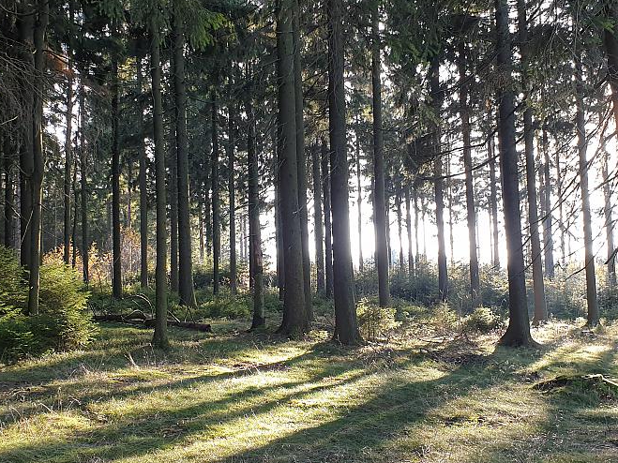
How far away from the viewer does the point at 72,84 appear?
9.57 m

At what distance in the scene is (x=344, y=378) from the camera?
953 centimetres

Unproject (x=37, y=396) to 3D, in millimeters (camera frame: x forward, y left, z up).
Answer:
(6933, 3575, -2178)

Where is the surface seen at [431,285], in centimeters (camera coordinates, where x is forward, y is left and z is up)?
(2962, -674, -297)

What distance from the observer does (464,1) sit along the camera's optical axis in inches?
296

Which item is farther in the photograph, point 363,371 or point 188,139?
point 188,139

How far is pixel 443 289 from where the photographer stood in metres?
23.3

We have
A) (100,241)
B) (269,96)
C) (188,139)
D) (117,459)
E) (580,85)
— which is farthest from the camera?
(100,241)

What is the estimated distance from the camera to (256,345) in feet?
41.4

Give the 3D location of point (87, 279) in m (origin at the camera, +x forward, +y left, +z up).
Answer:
(25.53, 10.76, -2.34)

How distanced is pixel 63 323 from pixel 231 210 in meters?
12.9

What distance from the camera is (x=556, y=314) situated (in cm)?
2559

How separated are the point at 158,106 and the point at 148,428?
22.9 feet

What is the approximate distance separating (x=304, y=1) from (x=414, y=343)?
10048 mm

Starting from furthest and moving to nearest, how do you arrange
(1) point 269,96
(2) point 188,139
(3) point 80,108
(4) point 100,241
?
(4) point 100,241
(2) point 188,139
(1) point 269,96
(3) point 80,108

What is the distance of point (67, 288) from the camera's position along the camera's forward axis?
10400 mm

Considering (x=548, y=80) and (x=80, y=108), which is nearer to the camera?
(x=548, y=80)

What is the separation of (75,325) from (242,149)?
1391cm

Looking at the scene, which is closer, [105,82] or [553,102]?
[553,102]

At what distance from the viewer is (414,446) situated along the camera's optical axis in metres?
5.81

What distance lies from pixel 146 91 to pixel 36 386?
42.8 feet

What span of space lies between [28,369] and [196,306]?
1019cm

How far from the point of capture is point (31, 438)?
17.2 ft
